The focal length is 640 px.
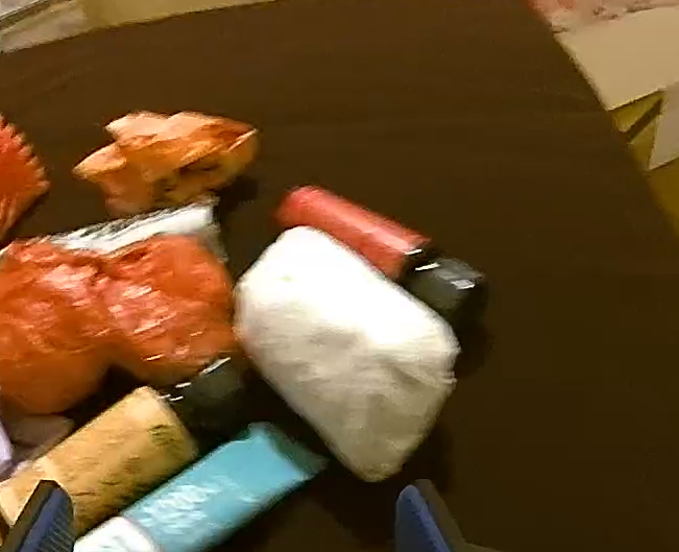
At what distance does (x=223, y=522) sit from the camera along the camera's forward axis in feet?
0.449

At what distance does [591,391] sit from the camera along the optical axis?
165mm

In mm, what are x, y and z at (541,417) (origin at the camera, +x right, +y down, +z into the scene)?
(54, 36, 161)

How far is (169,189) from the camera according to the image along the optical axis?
21.7 centimetres

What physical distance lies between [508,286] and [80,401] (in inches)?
5.16

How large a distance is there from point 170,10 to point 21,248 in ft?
4.332

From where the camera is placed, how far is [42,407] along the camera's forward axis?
15.4 cm

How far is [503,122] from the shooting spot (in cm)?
26.8

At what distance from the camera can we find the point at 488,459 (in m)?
0.154

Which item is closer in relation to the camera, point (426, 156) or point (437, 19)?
point (426, 156)

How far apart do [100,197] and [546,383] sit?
190mm

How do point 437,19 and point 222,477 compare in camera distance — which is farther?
point 437,19

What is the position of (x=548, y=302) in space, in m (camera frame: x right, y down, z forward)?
(0.064, 0.007, 0.190)

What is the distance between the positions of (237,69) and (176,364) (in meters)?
0.223

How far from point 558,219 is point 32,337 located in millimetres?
174

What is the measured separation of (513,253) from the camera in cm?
20.7

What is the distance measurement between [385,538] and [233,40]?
311 millimetres

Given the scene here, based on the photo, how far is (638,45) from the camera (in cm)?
89.4

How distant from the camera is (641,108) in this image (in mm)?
988

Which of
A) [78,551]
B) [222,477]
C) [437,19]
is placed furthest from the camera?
[437,19]

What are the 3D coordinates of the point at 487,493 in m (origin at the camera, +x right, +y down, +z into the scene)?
(0.037, 0.051, 0.147)

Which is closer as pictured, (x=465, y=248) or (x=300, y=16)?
(x=465, y=248)

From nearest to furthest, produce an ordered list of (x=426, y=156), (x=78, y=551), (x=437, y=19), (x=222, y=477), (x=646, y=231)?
(x=78, y=551) → (x=222, y=477) → (x=646, y=231) → (x=426, y=156) → (x=437, y=19)
